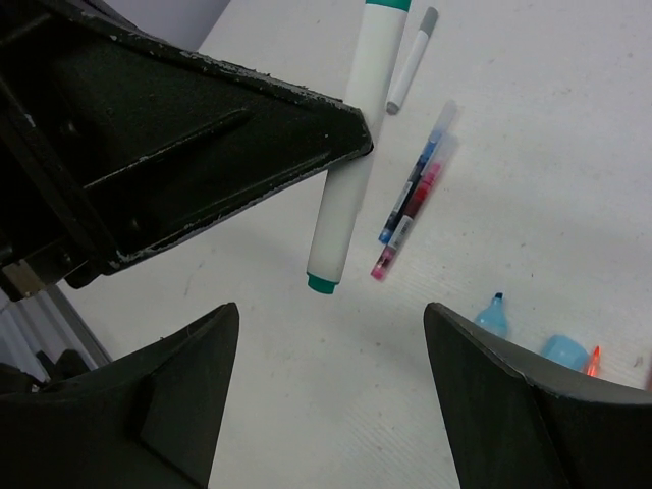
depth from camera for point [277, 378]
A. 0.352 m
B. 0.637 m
A
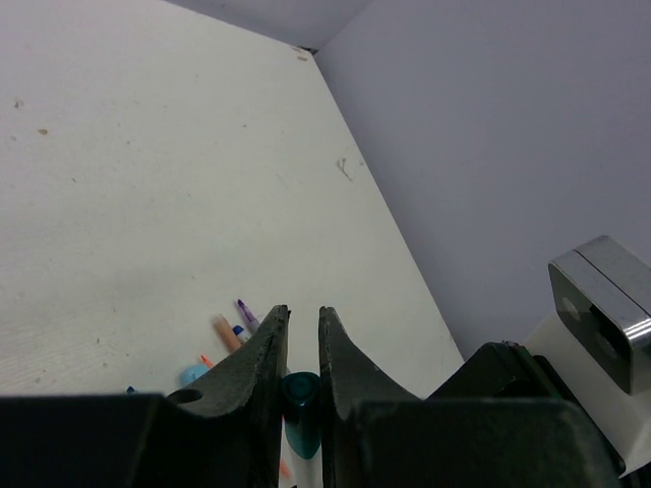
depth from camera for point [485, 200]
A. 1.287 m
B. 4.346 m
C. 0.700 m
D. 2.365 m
C
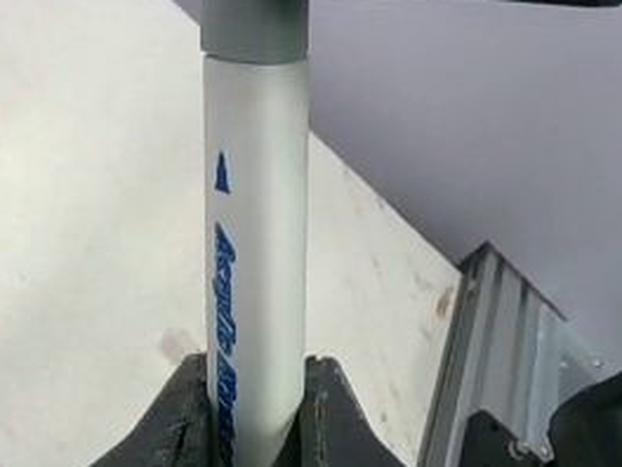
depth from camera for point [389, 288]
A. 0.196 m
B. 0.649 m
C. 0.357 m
B
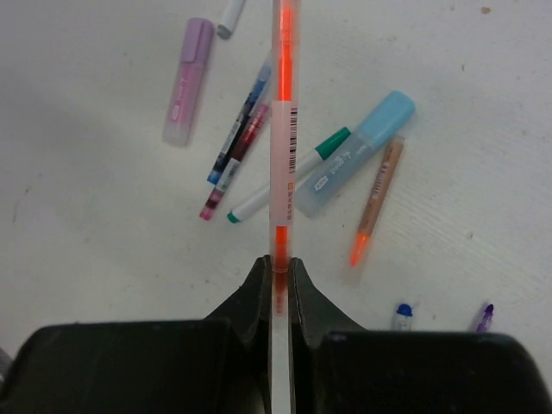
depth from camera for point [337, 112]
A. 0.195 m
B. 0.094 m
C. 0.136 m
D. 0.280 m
D
